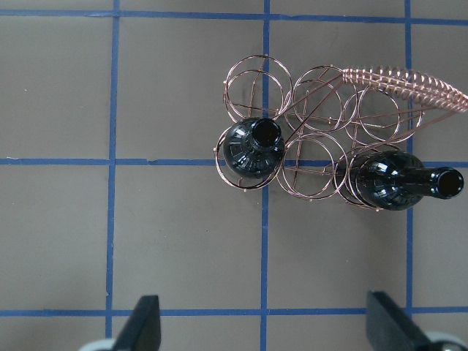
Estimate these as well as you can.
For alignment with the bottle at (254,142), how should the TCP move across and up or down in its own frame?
right by 0.4 cm; up by 7.4 cm
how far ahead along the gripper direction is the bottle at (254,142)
14.0 cm
